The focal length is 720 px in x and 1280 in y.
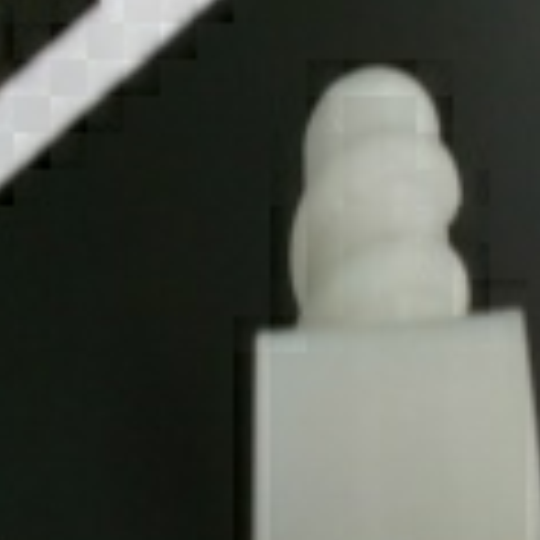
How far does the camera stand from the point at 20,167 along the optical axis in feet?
0.578

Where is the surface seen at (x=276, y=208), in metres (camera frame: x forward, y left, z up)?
(0.171, -0.002, 0.008)

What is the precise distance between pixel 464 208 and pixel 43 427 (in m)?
0.101

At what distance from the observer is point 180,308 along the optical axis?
0.559 ft

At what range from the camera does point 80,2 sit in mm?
179

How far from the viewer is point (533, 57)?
0.172 m

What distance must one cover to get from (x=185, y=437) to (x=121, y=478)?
0.049 ft

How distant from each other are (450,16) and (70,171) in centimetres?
9.3

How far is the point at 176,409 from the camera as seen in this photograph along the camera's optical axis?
0.168m

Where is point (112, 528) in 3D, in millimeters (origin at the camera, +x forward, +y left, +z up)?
(166, 35, -33)

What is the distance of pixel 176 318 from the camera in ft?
0.559

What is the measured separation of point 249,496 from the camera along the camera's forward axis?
16.5 centimetres

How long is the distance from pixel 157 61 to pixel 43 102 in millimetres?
27

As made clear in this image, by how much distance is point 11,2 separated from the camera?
180 millimetres

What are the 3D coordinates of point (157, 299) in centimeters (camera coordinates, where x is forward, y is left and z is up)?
(17.1, 2.6, -0.4)

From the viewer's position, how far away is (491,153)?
170 millimetres
